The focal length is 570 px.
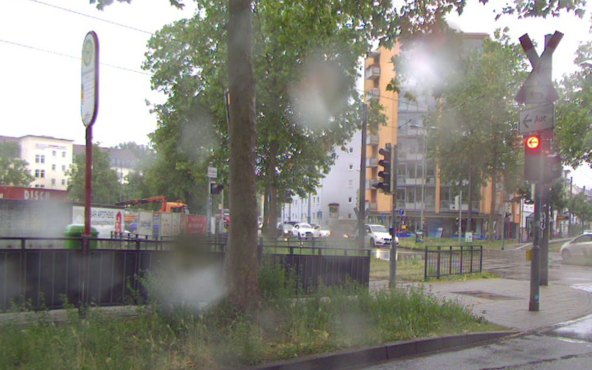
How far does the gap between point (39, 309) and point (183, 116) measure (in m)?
21.9

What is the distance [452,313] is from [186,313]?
4308mm

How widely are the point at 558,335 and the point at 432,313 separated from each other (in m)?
1.72

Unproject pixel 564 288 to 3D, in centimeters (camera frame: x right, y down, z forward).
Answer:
(635, 234, 1326)

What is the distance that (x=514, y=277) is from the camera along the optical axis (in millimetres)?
16349

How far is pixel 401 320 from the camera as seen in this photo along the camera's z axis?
303 inches

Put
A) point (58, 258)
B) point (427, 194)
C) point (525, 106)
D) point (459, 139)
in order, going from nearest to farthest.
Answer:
point (58, 258)
point (525, 106)
point (459, 139)
point (427, 194)

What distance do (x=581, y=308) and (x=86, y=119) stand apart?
8961mm

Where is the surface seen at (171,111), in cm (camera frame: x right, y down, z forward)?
(-589, -334, 2802)

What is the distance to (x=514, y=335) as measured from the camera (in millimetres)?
7809

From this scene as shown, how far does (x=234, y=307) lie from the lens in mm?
5534

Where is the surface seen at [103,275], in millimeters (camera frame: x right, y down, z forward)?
(-2523, 1137, 7553)

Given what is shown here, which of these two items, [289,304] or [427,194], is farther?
[427,194]

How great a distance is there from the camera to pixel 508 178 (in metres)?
10.8

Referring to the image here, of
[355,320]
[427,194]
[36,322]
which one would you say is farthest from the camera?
[427,194]

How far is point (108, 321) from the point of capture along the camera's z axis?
6828 millimetres

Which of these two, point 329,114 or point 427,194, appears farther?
point 427,194

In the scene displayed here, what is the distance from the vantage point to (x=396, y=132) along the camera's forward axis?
6738 centimetres

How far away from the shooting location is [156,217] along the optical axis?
106 ft

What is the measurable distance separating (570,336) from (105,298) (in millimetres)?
6238

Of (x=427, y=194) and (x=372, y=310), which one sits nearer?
(x=372, y=310)

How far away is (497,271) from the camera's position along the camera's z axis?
60.7 ft

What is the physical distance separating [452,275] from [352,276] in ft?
27.4
